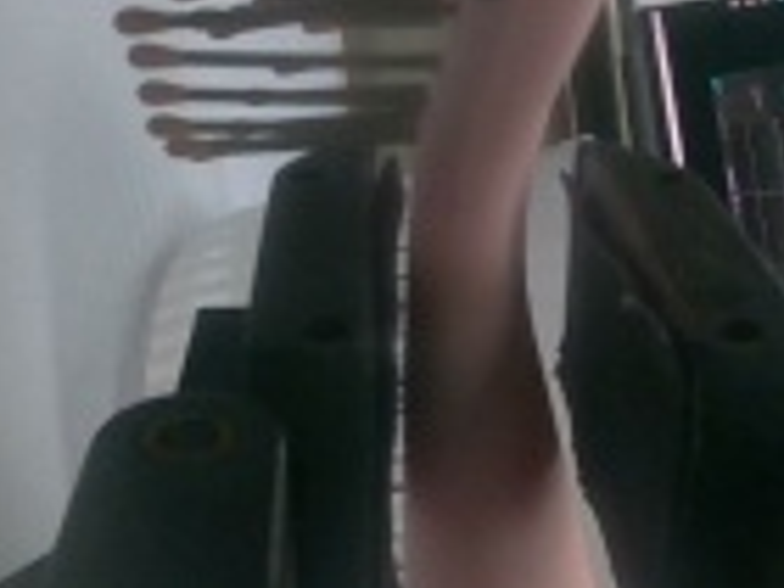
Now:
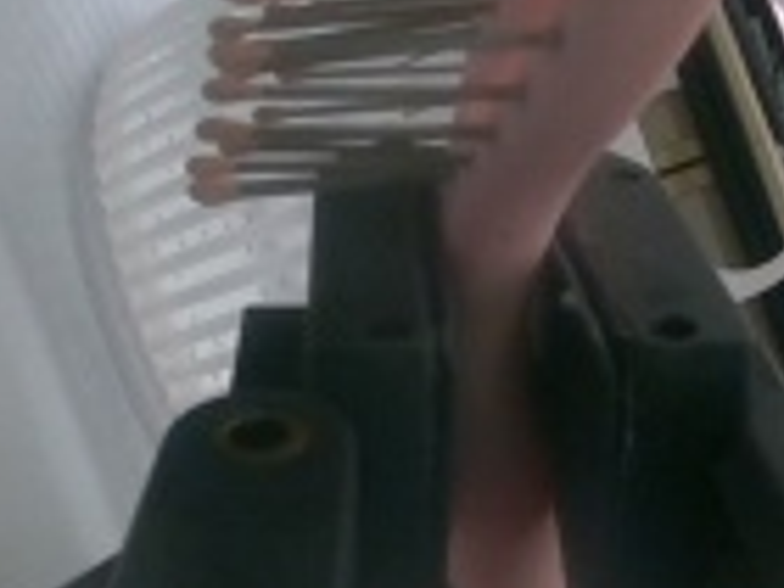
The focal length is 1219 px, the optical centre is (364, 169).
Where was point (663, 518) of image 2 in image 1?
on the gripper
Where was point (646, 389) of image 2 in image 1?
on the gripper
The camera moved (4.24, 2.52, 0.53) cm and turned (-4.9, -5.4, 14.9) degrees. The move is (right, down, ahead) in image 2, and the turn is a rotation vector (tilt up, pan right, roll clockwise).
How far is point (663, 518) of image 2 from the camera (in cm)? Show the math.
Match in image 1: it moves with the camera, so can't triangulate
Depth ≈ 7.6 cm
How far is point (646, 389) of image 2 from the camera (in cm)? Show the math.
Match in image 1: it moves with the camera, so can't triangulate
Depth ≈ 7.4 cm
